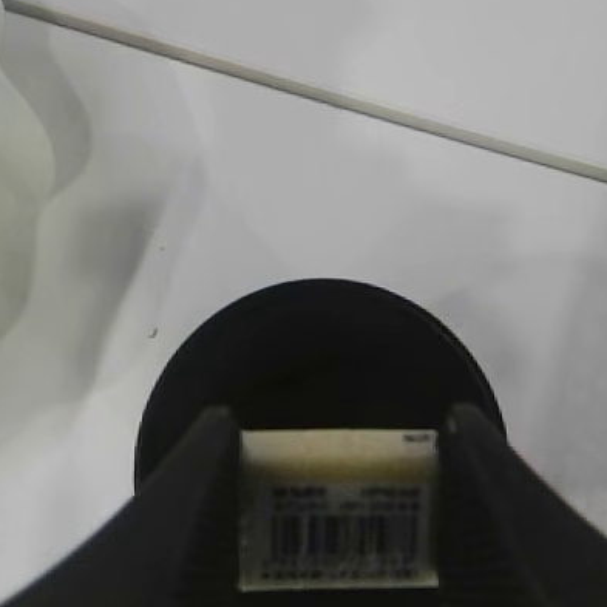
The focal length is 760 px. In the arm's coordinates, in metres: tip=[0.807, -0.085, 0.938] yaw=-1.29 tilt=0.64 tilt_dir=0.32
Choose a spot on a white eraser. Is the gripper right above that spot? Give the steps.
White eraser: pixel (342, 510)
Spot straight below the gripper: (335, 428)
Offset right in the picture ~ 0.002 m
Offset up in the picture ~ -0.012 m
Picture right, in the arm's axes = (cos(yaw), sin(yaw)) = (cos(-1.29), sin(-1.29)) = (0.277, -0.961)
Picture up, in the arm's axes = (-sin(yaw), cos(yaw)) = (0.961, 0.277)
Move = offset right * picture right + offset up * picture up = 0.002 * (0.277, -0.961) + (-0.012) * (0.961, 0.277) = (-0.011, -0.005) m
Goal = tip + move = (0.807, -0.085) + (-0.011, -0.005) = (0.796, -0.090) m
Distance to move = sqrt((-0.011)**2 + (-0.005)**2) = 0.012 m
Lined up (within 0.02 m)? 0.012 < 0.02, so yes
